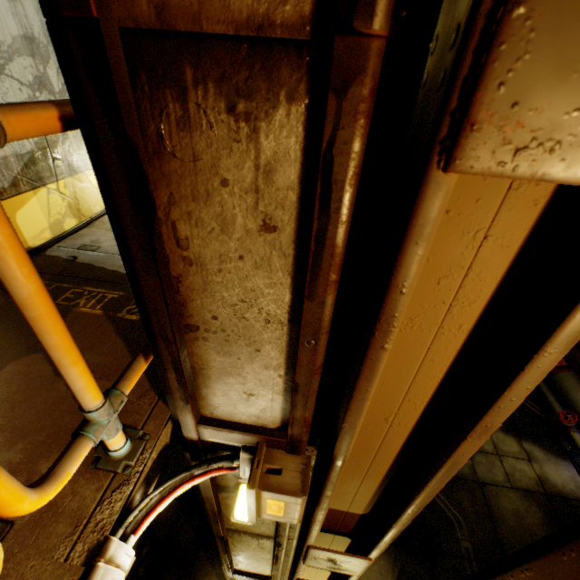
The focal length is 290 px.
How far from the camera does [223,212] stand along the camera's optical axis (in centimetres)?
75

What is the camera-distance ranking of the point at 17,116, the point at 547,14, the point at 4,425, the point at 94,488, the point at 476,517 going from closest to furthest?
the point at 547,14 < the point at 17,116 < the point at 94,488 < the point at 4,425 < the point at 476,517

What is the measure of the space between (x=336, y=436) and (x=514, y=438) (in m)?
9.44

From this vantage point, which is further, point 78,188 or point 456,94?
point 78,188

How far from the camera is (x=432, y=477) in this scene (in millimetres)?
1235

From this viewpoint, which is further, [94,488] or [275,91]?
[94,488]

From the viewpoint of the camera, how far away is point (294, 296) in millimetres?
879

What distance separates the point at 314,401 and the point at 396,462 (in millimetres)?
814

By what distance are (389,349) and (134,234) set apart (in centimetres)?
77

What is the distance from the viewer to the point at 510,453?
24.5 ft

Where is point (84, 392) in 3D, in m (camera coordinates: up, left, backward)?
(-0.36, 0.73, -1.02)

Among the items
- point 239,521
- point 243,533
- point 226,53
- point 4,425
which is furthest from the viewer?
point 243,533

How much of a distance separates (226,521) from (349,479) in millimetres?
1194

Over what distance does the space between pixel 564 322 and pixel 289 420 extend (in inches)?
36.8

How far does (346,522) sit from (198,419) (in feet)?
5.31

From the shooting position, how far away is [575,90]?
0.45 m

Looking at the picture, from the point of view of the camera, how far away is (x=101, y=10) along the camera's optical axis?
1.70ft

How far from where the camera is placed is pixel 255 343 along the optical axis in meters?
1.02

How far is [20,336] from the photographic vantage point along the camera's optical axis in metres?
1.85

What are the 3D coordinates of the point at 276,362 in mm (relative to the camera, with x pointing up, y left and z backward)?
(-269, 48, -1068)

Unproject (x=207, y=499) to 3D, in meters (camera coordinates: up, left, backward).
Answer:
(-1.34, 0.52, -1.85)

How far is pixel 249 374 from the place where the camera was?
1.13m

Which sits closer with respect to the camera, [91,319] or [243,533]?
[91,319]
